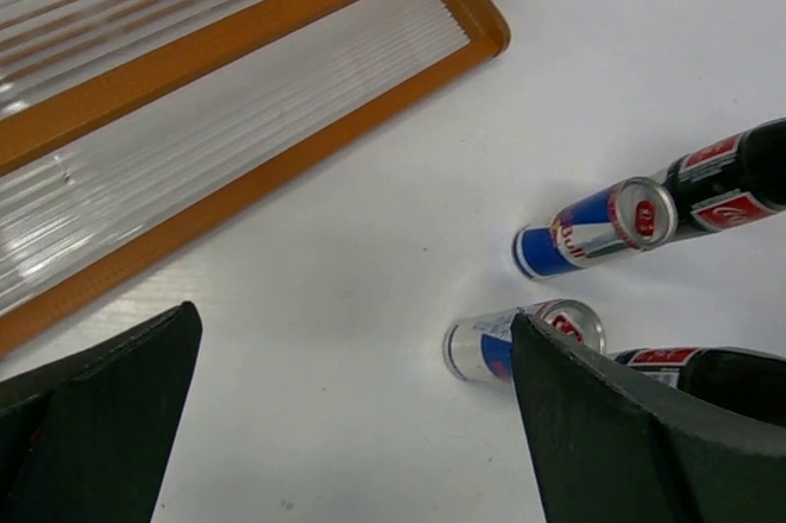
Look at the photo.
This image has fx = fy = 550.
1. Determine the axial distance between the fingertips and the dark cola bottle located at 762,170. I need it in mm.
191 millimeters
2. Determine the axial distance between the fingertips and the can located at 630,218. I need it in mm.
176 millimeters
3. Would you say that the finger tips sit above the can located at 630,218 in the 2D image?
no
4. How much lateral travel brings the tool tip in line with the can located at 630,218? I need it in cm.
17.6 centimeters right
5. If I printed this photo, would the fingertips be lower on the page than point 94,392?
no
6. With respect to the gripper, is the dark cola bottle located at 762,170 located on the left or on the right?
right
